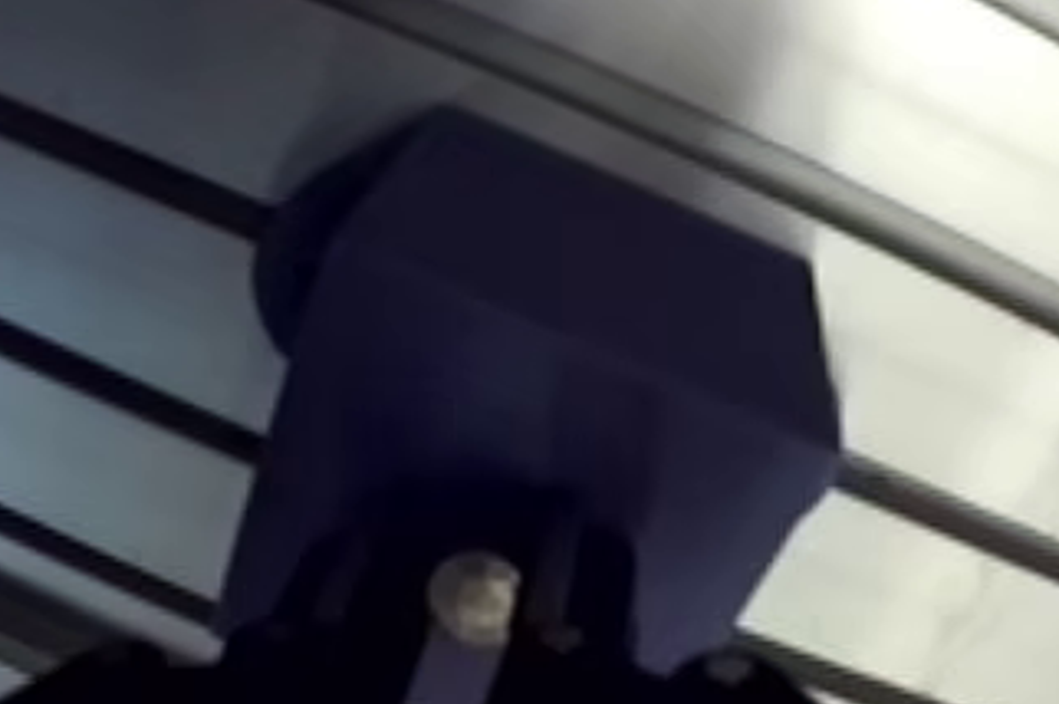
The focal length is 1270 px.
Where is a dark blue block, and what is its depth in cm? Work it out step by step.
Pixel: (547, 337)
Edges: (292, 364), (838, 420)
Size in pixels = sqrt((838 - 292)**2 + (420 - 364)**2) = 549 px
Actual size ~ 7.8 cm
Distance from the camera = focal length * actual size / size in pixels = 1270 * 7.8 / 549 = 18.0 cm
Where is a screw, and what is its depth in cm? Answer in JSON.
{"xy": [471, 583], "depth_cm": 17.1}
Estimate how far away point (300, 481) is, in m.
0.178
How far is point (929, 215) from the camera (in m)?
0.227
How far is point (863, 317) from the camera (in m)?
0.237
